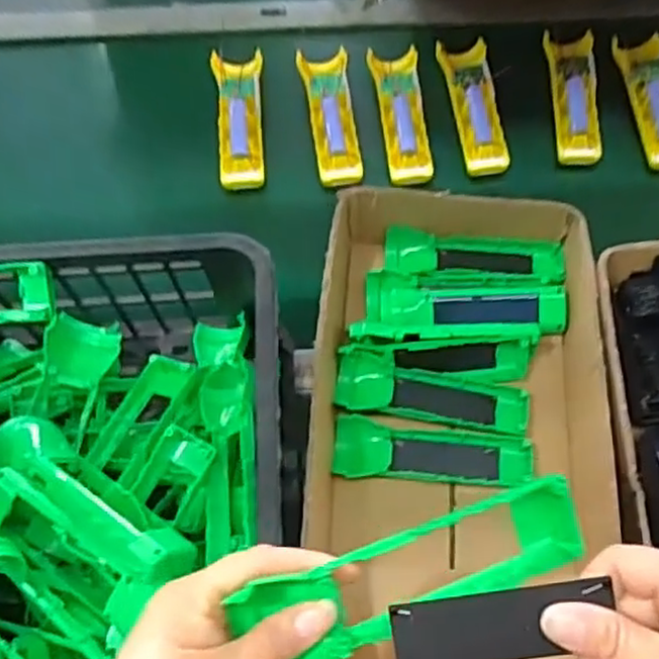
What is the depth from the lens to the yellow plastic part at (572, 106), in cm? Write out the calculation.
Opposite edges: (569, 42), (579, 166)
True span across the view ≈ 13.2 cm
Apparent span = √((579 - 569)² + (166 - 42)²) = 124 px
Focal length ≈ 710 px
Depth = focal length · true span / apparent span = 710 · 13.2 / 124 = 75.6 cm
